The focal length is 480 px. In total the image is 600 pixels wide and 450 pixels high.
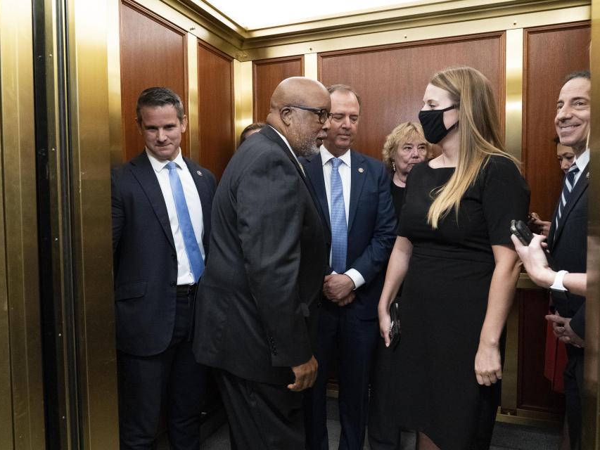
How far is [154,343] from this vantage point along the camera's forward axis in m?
1.95

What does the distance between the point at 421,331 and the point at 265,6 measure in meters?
2.40

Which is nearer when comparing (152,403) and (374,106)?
(152,403)

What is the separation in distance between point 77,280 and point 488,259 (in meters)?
1.23

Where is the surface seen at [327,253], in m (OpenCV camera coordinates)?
(0.10, 0.10, 1.76)

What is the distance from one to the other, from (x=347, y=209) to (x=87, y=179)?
1429mm

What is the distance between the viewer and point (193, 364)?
2147 millimetres

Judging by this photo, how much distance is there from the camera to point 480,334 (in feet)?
5.22

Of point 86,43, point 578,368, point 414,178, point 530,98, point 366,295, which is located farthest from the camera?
point 530,98

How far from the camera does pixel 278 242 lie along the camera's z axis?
1.40m

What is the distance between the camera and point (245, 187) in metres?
1.44

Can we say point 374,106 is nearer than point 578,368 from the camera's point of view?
No

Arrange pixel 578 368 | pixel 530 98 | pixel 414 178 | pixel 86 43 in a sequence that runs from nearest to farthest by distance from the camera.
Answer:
pixel 86 43 < pixel 578 368 < pixel 414 178 < pixel 530 98

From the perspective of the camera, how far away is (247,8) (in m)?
3.19

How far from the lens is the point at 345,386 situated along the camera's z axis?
2.33 meters

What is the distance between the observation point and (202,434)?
2659 mm

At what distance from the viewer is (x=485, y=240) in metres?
1.58

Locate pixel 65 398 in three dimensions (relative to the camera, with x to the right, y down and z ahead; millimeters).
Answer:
(-543, 401, 1121)

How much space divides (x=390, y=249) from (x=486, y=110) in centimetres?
88

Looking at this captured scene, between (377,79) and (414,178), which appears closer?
(414,178)

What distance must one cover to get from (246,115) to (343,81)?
2.25 feet

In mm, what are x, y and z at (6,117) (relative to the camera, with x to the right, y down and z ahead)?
(-632, -233, 1044)

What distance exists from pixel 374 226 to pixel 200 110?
1.25 meters
